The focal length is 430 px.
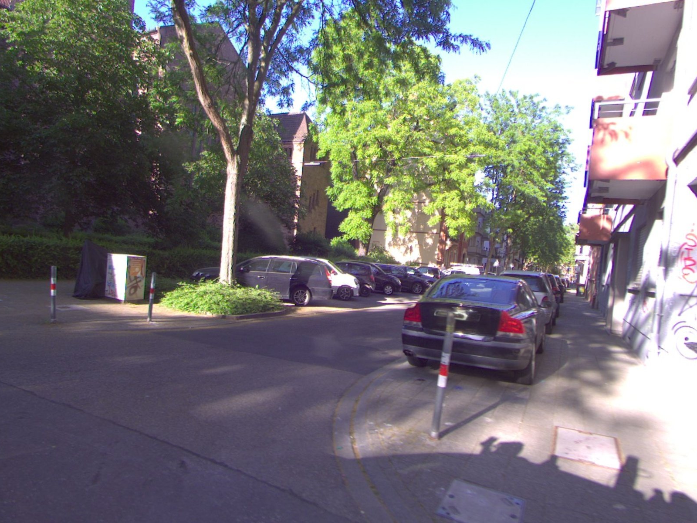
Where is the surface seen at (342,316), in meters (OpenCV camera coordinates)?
(-0.18, 1.56, 12.75)

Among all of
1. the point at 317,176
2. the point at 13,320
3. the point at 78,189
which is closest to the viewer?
the point at 13,320

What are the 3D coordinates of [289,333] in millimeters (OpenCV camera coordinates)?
(-1236, 1437, 8961)

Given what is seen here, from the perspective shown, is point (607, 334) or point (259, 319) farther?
point (607, 334)

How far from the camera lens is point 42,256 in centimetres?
1251

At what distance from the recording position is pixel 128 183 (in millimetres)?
16408

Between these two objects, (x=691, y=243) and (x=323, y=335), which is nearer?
(x=691, y=243)

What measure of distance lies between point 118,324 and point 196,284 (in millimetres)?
3843

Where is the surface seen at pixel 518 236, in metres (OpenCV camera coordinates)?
(24.54, -3.49, 61.48)

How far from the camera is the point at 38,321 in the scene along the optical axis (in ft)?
25.3

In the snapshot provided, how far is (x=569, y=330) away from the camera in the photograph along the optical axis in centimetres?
1208

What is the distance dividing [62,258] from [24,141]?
4.06 m

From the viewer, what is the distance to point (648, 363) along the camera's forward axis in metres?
7.60

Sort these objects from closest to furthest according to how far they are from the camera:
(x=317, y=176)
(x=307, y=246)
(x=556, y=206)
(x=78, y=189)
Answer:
(x=78, y=189) → (x=307, y=246) → (x=317, y=176) → (x=556, y=206)

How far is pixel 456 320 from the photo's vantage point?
5555mm

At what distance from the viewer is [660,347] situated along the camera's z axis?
644cm

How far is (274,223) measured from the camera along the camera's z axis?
996 inches

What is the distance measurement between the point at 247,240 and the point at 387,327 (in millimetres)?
15316

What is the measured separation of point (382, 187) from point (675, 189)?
35309mm

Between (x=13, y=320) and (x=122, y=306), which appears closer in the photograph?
(x=13, y=320)

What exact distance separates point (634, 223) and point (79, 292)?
13.7m

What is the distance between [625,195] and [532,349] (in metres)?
5.36

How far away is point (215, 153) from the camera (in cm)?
1310
